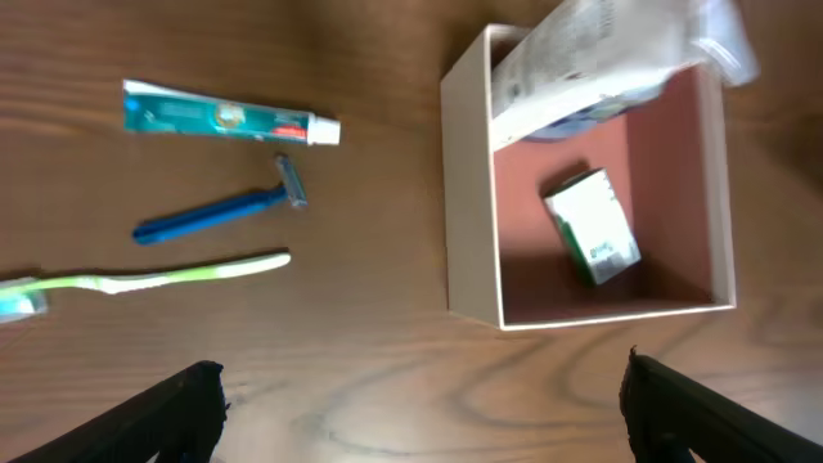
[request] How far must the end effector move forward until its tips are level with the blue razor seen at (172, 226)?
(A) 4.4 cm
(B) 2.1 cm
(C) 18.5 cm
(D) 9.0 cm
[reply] C
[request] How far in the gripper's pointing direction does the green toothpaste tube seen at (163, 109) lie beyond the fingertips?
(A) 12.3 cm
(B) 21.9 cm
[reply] B
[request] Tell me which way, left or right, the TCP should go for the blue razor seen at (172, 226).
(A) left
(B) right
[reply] A
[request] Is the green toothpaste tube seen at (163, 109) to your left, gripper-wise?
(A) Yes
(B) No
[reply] A
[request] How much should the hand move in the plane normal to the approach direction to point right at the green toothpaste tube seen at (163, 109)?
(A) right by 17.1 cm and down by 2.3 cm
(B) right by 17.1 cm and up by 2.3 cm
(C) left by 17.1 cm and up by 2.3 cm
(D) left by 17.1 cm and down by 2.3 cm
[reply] C
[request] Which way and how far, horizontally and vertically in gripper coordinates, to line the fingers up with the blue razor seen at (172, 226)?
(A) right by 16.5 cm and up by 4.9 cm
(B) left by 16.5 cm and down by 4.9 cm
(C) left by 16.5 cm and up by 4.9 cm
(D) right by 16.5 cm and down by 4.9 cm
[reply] B
